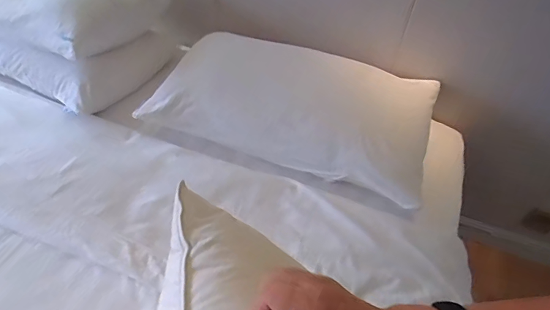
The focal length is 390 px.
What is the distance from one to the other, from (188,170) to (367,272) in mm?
481

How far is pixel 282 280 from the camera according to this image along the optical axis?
0.356 m

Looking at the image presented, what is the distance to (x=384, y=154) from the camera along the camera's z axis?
3.259 feet

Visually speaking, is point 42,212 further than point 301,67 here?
No

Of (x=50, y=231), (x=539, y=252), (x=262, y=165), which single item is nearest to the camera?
(x=50, y=231)

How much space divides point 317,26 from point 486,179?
2.779ft

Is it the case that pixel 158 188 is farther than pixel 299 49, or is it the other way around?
pixel 299 49

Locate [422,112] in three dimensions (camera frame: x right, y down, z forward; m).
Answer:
(0.421, -0.122, 1.115)

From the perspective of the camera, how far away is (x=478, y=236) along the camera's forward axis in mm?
1569

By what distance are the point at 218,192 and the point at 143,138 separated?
276mm

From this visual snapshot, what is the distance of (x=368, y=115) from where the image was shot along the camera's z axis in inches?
46.23

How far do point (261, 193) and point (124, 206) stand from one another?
31.5 cm

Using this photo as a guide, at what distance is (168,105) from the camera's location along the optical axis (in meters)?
1.045

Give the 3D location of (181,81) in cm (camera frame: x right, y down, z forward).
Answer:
(-24.8, -19.5, 103.7)

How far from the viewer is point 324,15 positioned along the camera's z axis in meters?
1.445

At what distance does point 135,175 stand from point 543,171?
1.289 metres

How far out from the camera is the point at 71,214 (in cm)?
86.3

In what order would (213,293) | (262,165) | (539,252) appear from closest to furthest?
(213,293)
(262,165)
(539,252)

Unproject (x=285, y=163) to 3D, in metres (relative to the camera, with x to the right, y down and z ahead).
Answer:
(0.028, 0.023, 1.028)

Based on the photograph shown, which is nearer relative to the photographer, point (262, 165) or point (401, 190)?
point (401, 190)

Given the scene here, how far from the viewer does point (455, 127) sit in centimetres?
128.7

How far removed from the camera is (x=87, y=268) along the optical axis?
32.16 inches

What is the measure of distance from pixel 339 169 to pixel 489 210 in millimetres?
845
